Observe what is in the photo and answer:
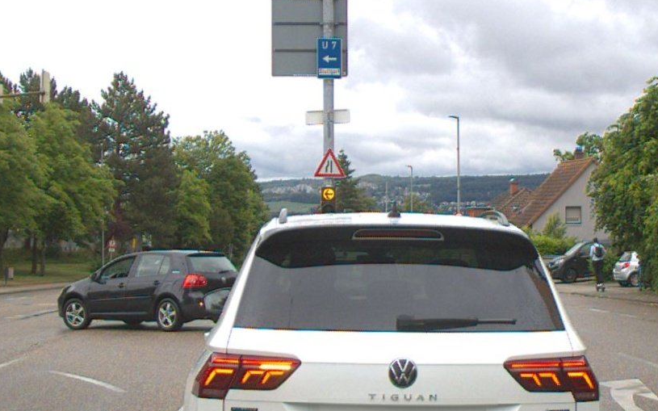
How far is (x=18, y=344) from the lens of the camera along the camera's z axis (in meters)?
22.0

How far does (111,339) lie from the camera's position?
22.2 metres

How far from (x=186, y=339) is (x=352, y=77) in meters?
13.5

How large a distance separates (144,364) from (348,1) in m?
18.8

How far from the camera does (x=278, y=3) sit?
34.4 meters

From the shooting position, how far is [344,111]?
3440cm

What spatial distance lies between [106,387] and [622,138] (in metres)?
35.3

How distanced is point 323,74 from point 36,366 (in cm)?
1796

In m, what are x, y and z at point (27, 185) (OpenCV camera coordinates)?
(-14.96, -0.96, 65.61)

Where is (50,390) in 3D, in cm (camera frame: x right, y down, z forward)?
(-304, 193, 1437)

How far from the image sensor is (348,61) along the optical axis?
3432 centimetres

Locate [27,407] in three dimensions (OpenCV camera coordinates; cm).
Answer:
(-294, 188, 1283)

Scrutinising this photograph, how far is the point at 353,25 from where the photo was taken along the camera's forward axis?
33.9 metres

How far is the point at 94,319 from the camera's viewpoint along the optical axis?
85.7 feet

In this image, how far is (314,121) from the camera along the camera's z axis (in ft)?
113

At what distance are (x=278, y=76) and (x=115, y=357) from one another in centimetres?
1676

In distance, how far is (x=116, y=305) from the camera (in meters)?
25.5

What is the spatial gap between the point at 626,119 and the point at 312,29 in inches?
646
